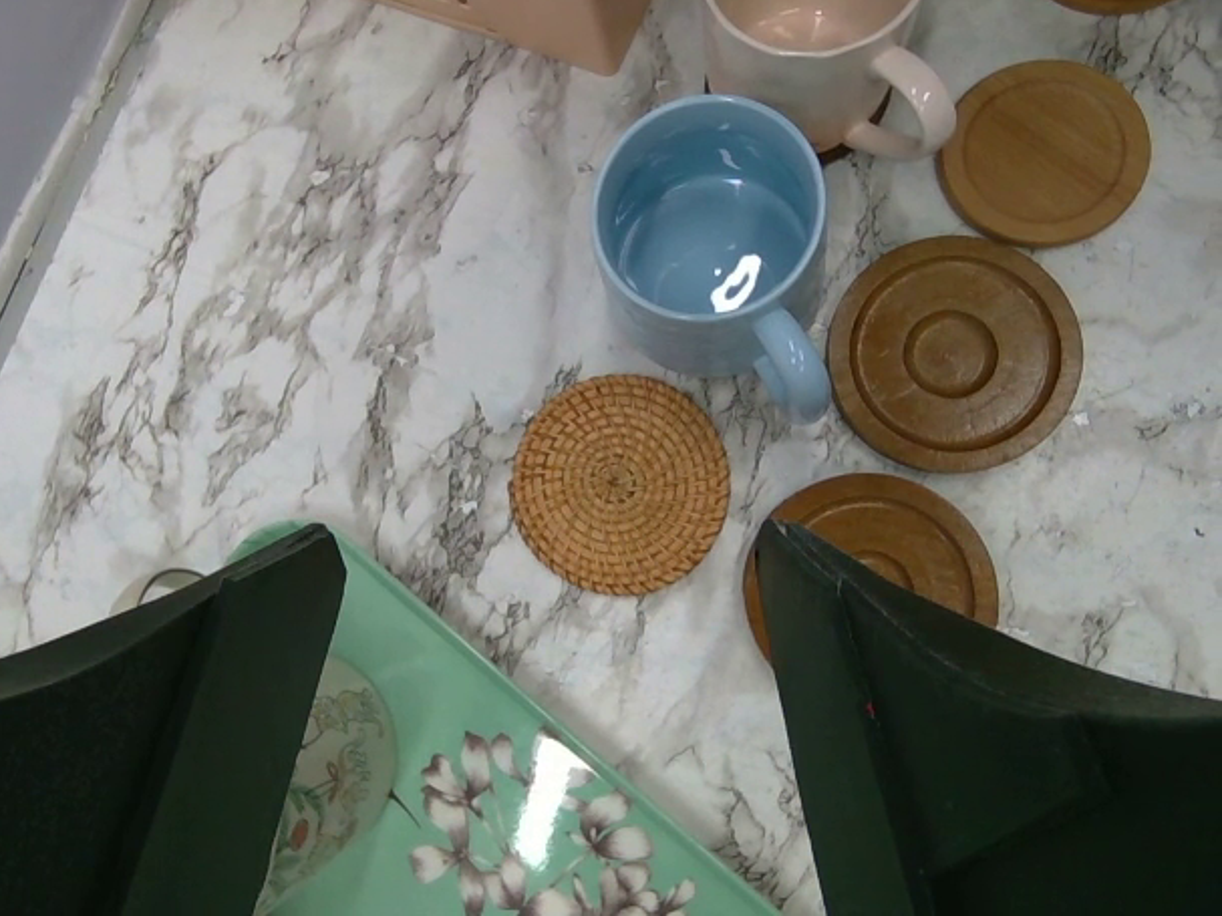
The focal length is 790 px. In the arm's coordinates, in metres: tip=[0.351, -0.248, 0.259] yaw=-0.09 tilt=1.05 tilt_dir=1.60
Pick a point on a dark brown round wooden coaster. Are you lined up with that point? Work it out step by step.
Dark brown round wooden coaster: pixel (955, 341)
Going straight down, the gripper lands at: (669, 558)
Gap right in the picture ≈ 0.134 m
Gap up in the picture ≈ 0.096 m
Picture right, in the arm's axes = (cos(yaw), sin(yaw)) = (cos(-0.09), sin(-0.09)) = (0.996, -0.090)
Picture up, in the arm's axes = (-sin(yaw), cos(yaw)) = (0.090, 0.996)
Move = gap right * picture right + gap up * picture up = 0.134 * (0.996, -0.090) + 0.096 * (0.090, 0.996) = (0.142, 0.084) m
Target = tip + move = (0.351, -0.248) + (0.142, 0.084) = (0.493, -0.164) m
Length of the move = sqrt(0.142^2 + 0.084^2) = 0.165 m
Lined up (within 0.02 m)? 0.165 >= 0.02, so no
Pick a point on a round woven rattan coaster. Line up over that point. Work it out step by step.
Round woven rattan coaster: pixel (621, 482)
Going straight down, the gripper lands at: (669, 558)
Gap right in the picture ≈ -0.022 m
Gap up in the picture ≈ 0.036 m
Picture right, in the arm's axes = (cos(yaw), sin(yaw)) = (cos(-0.09), sin(-0.09)) = (0.996, -0.090)
Picture up, in the arm's axes = (-sin(yaw), cos(yaw)) = (0.090, 0.996)
Move = gap right * picture right + gap up * picture up = -0.022 * (0.996, -0.090) + 0.036 * (0.090, 0.996) = (-0.019, 0.038) m
Target = tip + move = (0.351, -0.248) + (-0.019, 0.038) = (0.332, -0.210) m
Length of the move = sqrt((-0.019)^2 + 0.038^2) = 0.042 m
Lined up before moving (within 0.02 m)? 0.042 >= 0.02, so no
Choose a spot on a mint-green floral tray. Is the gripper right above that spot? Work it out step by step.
Mint-green floral tray: pixel (526, 826)
Going straight down, the gripper lands at: (669, 558)
Gap right in the picture ≈ -0.072 m
Gap up in the picture ≈ -0.127 m
Picture right, in the arm's axes = (cos(yaw), sin(yaw)) = (cos(-0.09), sin(-0.09)) = (0.996, -0.090)
Picture up, in the arm's axes = (-sin(yaw), cos(yaw)) = (0.090, 0.996)
Move = gap right * picture right + gap up * picture up = -0.072 * (0.996, -0.090) + (-0.127) * (0.090, 0.996) = (-0.083, -0.120) m
Target = tip + move = (0.351, -0.248) + (-0.083, -0.120) = (0.268, -0.368) m
Length of the move = sqrt((-0.083)^2 + (-0.120)^2) = 0.146 m
Lined up (within 0.02 m)? 0.146 >= 0.02, so no
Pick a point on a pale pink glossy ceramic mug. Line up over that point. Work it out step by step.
Pale pink glossy ceramic mug: pixel (808, 25)
Going straight down, the gripper lands at: (669, 558)
Gap right in the picture ≈ 0.074 m
Gap up in the picture ≈ 0.245 m
Picture right, in the arm's axes = (cos(yaw), sin(yaw)) = (cos(-0.09), sin(-0.09)) = (0.996, -0.090)
Picture up, in the arm's axes = (-sin(yaw), cos(yaw)) = (0.090, 0.996)
Move = gap right * picture right + gap up * picture up = 0.074 * (0.996, -0.090) + 0.245 * (0.090, 0.996) = (0.096, 0.237) m
Target = tip + move = (0.351, -0.248) + (0.096, 0.237) = (0.447, -0.011) m
Length of the move = sqrt(0.096^2 + 0.237^2) = 0.256 m
Lined up before moving (within 0.02 m)? 0.256 >= 0.02, so no
